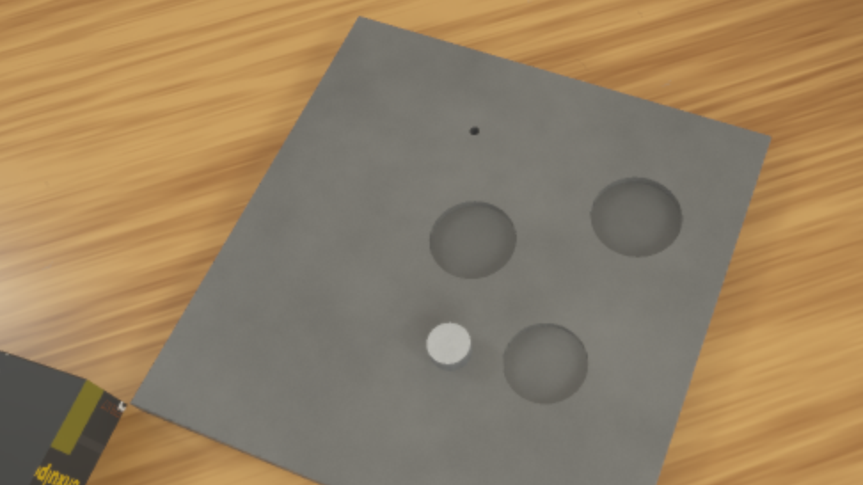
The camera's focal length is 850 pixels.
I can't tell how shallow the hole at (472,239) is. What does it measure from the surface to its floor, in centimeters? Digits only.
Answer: 0.4
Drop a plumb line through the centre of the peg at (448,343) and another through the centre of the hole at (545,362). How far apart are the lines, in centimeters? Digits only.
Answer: 3.6
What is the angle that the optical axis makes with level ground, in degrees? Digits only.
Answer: 61
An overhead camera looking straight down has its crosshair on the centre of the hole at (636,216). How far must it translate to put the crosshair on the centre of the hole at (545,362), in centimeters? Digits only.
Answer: 7.2
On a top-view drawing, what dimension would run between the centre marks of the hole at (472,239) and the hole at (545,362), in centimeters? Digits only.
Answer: 6.0
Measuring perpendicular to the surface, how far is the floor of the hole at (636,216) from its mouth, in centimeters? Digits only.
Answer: 0.4
